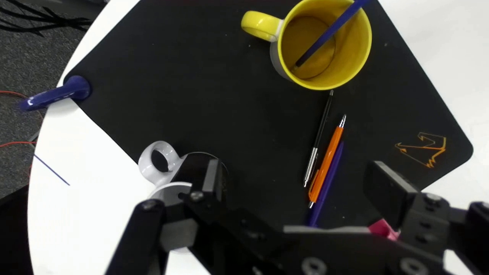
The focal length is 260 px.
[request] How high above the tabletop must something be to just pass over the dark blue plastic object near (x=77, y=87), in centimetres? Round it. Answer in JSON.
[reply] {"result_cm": 3}
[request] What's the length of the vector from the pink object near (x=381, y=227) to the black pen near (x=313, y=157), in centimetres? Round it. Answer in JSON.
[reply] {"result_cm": 15}
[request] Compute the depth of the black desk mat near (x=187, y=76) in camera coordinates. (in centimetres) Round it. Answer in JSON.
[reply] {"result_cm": 34}
